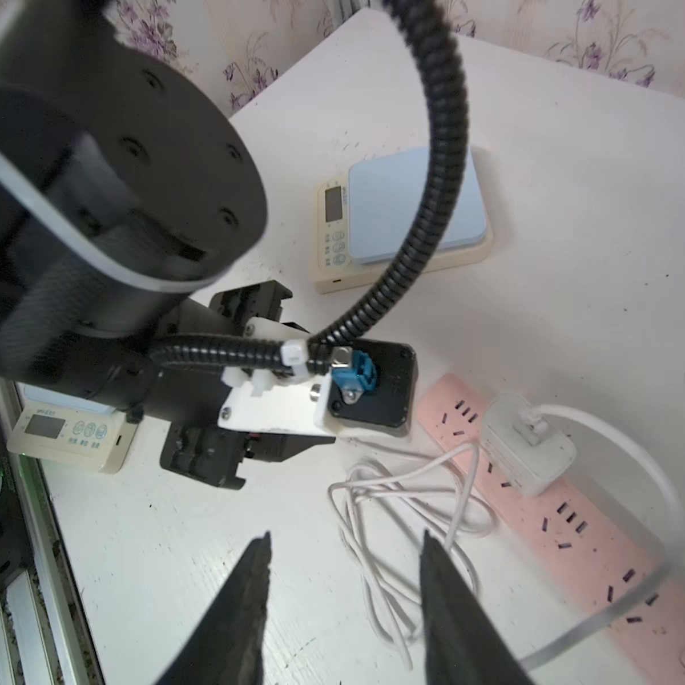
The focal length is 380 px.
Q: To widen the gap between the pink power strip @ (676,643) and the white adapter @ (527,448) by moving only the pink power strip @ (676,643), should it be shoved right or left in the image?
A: Right
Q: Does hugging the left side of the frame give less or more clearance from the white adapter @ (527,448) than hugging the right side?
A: More
